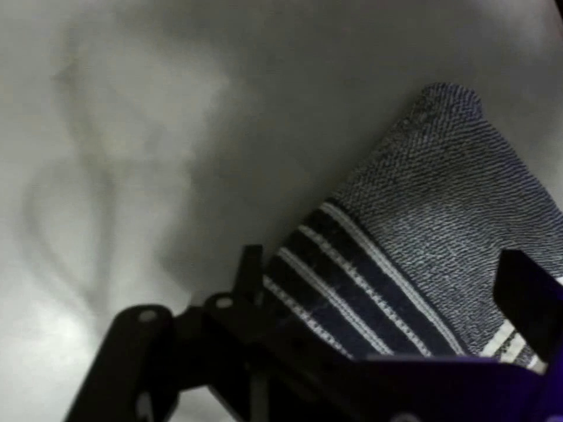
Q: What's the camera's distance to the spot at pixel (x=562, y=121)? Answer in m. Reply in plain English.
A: The spot at pixel (x=562, y=121) has a depth from the camera of 0.349 metres.
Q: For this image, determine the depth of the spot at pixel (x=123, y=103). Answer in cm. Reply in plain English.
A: The camera sees the spot at pixel (x=123, y=103) at a depth of 25.0 centimetres.
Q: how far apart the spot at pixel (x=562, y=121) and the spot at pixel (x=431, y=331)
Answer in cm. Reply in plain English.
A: The spot at pixel (x=562, y=121) and the spot at pixel (x=431, y=331) sit about 21.7 centimetres from each other.
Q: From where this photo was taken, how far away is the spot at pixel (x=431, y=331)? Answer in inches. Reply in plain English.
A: In camera coordinates, the spot at pixel (x=431, y=331) has a depth of 11.2 inches.
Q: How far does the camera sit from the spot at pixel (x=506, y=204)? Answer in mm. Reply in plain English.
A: Along the camera's viewing axis, the spot at pixel (x=506, y=204) is 298 millimetres out.
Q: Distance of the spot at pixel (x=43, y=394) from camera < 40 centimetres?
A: yes
